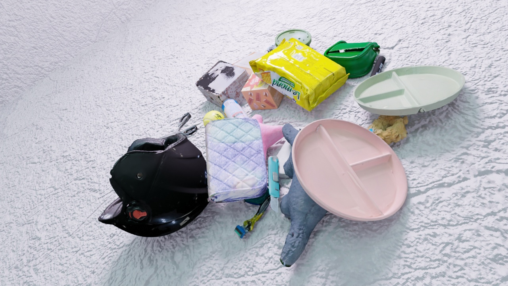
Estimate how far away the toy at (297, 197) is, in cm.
75.1
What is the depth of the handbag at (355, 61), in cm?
101.2
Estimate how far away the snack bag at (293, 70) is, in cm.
99.2
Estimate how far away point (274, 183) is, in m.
0.79
